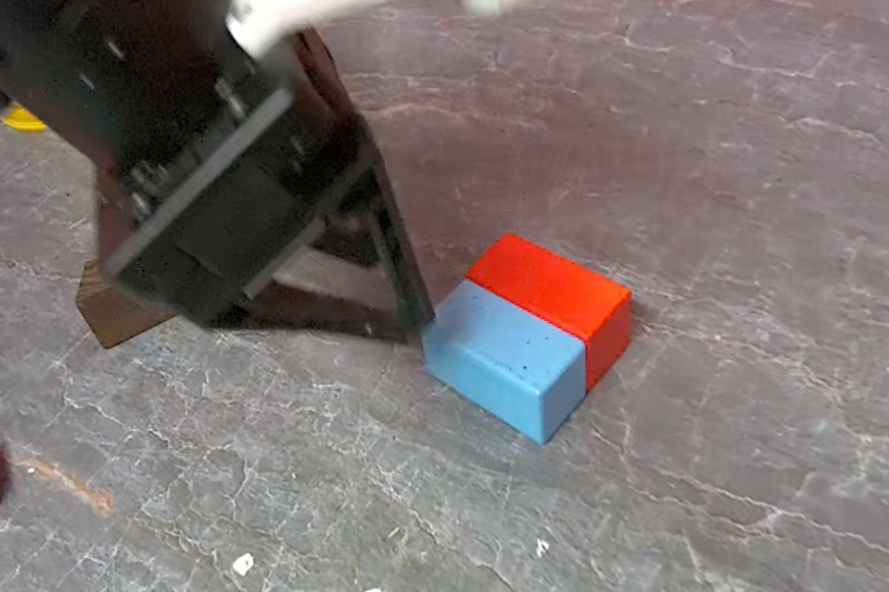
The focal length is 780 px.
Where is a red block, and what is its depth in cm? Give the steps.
Location: (540, 282)
Edges: (498, 240), (622, 350)
Apparent span = sqrt((622 - 498)**2 + (350 - 240)**2) = 166 px
True span ~ 6.4 cm
Depth = focal length * true span / apparent span = 780 * 6.4 / 166 = 30.1 cm
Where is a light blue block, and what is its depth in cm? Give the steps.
Location: (493, 349)
Edges: (479, 405), (532, 315)
Apparent span = sqrt((532 - 479)**2 + (405 - 315)**2) = 104 px
True span ~ 3.7 cm
Depth = focal length * true span / apparent span = 780 * 3.7 / 104 = 27.8 cm
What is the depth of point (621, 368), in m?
0.305
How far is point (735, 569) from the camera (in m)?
0.248
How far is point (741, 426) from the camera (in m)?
0.281
